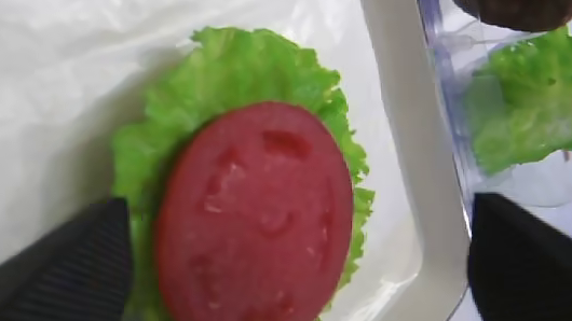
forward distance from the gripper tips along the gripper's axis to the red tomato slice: 42 millimetres
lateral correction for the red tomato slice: left: 16 millimetres
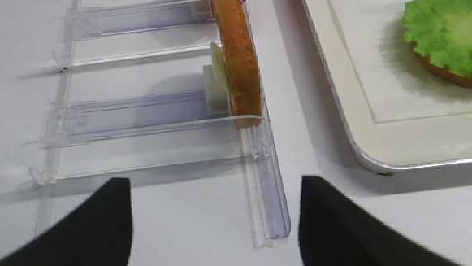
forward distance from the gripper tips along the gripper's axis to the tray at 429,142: 173 millimetres
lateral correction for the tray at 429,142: right: 166 millimetres
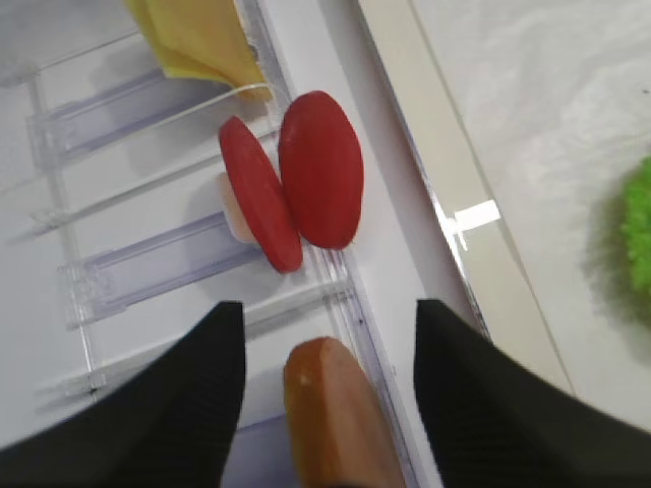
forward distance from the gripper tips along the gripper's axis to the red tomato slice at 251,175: 128 millimetres
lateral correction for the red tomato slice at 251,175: left: 36 millimetres
